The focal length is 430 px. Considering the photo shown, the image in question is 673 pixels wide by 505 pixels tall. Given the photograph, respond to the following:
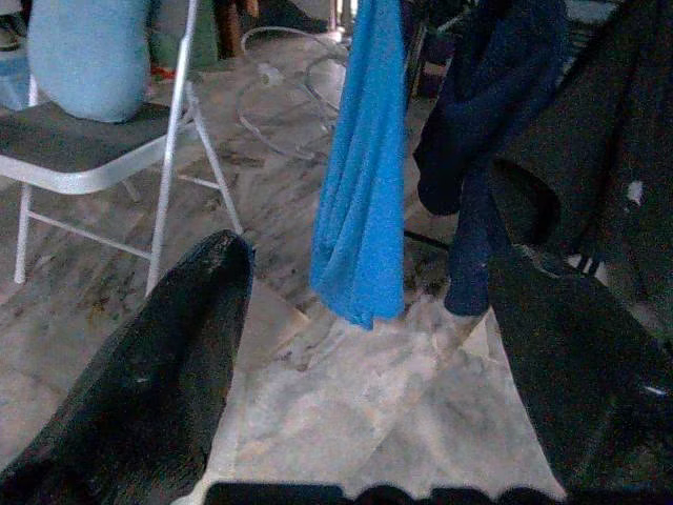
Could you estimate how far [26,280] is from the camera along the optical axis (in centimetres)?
107.8

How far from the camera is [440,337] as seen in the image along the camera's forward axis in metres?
1.005

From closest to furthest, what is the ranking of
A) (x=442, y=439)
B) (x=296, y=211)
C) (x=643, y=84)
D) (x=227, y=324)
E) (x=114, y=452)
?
1. (x=114, y=452)
2. (x=227, y=324)
3. (x=643, y=84)
4. (x=442, y=439)
5. (x=296, y=211)

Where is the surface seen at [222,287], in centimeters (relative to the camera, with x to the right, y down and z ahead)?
(-2.1, 0.8, 8.0)

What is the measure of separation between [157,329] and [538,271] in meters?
0.070

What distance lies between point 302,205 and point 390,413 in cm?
73.2

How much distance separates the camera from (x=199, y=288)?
7.4cm

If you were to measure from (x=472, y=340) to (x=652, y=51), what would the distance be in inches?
27.59

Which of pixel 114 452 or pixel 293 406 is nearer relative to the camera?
pixel 114 452

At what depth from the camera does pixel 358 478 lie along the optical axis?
0.761 m

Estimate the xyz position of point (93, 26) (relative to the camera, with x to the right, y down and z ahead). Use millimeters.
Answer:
(-488, -442, 859)

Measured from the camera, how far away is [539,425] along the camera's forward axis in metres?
0.079

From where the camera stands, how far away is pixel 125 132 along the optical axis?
891 millimetres

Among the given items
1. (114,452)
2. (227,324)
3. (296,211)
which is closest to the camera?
(114,452)

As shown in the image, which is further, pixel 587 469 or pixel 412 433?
pixel 412 433

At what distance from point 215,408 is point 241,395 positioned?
852 mm

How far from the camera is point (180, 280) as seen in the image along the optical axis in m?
0.075

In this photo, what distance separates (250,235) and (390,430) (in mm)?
677

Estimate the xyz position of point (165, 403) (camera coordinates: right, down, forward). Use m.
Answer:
(-0.025, 0.022, 0.061)

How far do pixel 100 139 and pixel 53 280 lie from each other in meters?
0.443

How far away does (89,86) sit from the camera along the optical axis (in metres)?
0.896

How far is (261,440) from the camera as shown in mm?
801

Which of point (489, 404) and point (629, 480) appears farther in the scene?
point (489, 404)
